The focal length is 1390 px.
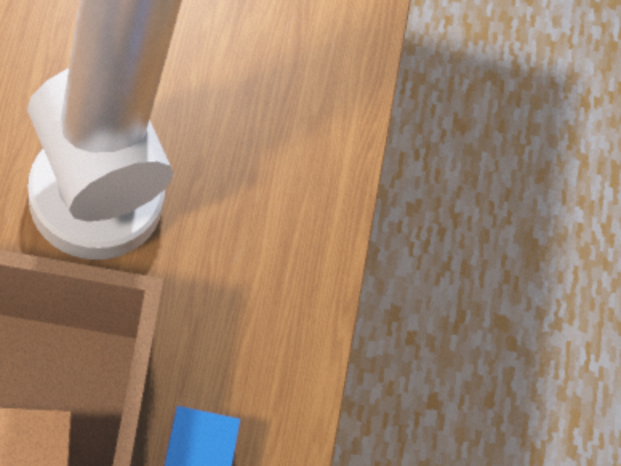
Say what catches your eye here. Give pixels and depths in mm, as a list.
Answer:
- block (199,458): 1199 mm

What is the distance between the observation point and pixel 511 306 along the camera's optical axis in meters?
2.379

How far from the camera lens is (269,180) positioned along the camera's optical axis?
1.377 metres

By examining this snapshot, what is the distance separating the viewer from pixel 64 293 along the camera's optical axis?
3.950ft

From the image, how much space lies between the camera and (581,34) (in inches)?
104.23

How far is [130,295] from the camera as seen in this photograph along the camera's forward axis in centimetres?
119.0

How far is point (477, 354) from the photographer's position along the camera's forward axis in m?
2.331

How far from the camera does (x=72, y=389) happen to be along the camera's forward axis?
4.097 feet

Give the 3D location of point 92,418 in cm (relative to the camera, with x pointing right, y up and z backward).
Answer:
(-19.6, -16.7, -124.1)

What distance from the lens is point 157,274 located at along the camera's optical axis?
1.314 meters

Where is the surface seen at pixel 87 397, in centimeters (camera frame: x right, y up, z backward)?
(-20.1, -14.9, -124.8)
